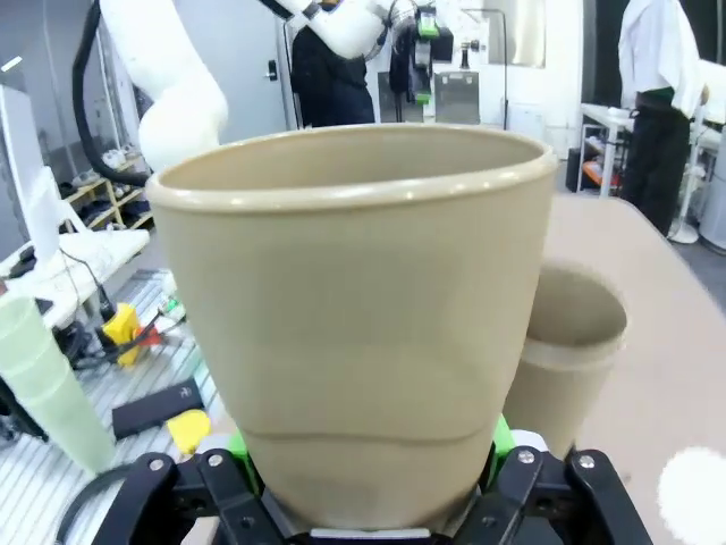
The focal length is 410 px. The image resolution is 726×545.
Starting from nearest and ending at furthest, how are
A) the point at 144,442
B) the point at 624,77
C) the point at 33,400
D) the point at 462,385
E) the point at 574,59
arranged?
the point at 462,385 → the point at 33,400 → the point at 144,442 → the point at 624,77 → the point at 574,59

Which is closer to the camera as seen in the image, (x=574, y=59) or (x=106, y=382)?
(x=106, y=382)

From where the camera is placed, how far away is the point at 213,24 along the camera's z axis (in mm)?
3225

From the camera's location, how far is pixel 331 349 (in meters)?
0.061

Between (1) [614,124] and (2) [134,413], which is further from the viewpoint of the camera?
(1) [614,124]

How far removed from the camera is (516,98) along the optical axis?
11.239 ft

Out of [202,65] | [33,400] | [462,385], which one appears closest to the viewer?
[462,385]

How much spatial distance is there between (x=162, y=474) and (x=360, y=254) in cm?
7.8

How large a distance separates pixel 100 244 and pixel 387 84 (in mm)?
3283

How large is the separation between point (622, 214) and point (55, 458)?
3.410 feet

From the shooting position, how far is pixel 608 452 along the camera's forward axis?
0.285 meters

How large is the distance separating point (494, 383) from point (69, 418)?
0.516 m

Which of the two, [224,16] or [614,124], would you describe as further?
[224,16]

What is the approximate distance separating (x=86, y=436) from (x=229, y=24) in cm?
400.0

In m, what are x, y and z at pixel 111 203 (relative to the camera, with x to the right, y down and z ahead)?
(-1.884, -0.587, 2.570)

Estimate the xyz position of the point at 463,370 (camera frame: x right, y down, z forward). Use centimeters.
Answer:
(1.6, 1.5, 6.8)

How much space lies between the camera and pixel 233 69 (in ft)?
11.359

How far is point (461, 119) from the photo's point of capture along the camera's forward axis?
3612mm

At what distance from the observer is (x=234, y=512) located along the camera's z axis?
0.251ft

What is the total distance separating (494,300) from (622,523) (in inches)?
2.42

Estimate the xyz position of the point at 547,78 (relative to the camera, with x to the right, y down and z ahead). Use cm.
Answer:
(168.1, -192.9, 329.2)

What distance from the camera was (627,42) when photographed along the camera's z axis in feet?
5.239

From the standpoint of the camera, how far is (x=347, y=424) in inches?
2.79
